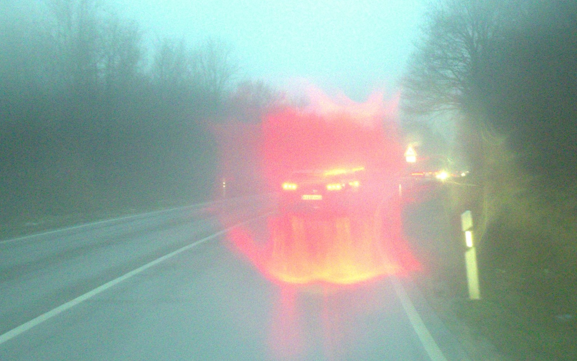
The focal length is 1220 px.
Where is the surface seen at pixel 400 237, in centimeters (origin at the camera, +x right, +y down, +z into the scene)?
(135, 67, 1458)

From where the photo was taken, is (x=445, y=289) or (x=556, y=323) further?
(x=445, y=289)

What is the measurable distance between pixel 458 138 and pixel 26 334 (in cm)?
6795

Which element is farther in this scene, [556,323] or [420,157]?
[420,157]

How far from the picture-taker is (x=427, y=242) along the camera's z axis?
1463 cm

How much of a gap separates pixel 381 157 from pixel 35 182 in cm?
3042

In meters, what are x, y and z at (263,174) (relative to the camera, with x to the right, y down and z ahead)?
(-0.62, -0.16, 29.95)

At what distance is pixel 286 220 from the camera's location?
29.8m

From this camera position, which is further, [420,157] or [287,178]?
[420,157]

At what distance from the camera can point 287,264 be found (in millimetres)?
29758

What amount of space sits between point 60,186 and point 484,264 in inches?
1599

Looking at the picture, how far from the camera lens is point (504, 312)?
1372cm

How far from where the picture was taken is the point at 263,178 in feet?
98.3

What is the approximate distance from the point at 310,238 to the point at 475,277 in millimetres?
15345

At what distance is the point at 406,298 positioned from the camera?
14.4 m

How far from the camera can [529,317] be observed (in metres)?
13.6

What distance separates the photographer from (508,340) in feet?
37.4

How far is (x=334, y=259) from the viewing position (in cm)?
2973

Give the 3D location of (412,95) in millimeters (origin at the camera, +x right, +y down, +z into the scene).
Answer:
(7944, -5425, 77952)

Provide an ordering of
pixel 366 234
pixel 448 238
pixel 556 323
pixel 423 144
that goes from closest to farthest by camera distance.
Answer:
pixel 556 323 → pixel 448 238 → pixel 366 234 → pixel 423 144

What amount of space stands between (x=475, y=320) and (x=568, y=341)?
1.65 metres

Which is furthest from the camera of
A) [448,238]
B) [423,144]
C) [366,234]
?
[423,144]

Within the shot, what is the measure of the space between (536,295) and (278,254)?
15.6 metres
